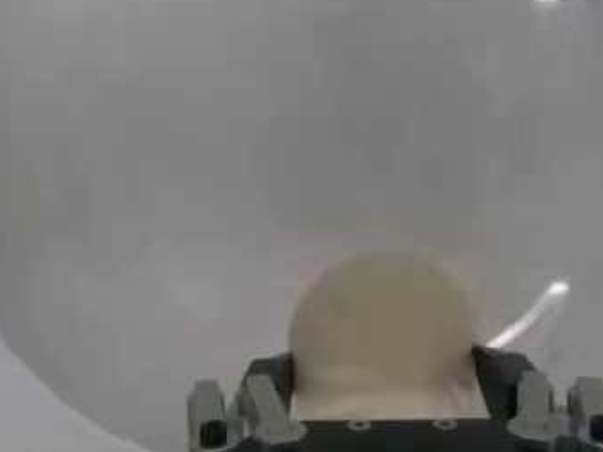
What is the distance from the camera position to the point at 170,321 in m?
0.287

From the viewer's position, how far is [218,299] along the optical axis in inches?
11.45

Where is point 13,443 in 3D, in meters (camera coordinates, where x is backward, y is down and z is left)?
(-0.285, 0.100, 0.132)

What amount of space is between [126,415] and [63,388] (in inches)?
1.14

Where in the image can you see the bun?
(378,321)

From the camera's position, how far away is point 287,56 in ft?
0.933

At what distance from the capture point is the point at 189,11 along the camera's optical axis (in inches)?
10.78

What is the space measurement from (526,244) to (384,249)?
80mm

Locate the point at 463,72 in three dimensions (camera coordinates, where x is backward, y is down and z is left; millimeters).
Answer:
(-297, -78, -83)

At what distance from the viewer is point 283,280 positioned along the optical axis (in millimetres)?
296

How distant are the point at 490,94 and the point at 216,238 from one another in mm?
156

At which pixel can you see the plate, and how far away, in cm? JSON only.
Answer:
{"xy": [143, 159], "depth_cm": 27.8}

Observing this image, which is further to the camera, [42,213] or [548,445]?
[42,213]

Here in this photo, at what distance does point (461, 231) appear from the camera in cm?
30.8

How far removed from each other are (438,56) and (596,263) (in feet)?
0.490

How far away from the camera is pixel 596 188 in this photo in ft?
1.045

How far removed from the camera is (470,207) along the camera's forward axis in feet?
1.007

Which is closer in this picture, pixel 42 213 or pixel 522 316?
pixel 42 213

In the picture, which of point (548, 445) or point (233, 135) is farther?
point (233, 135)
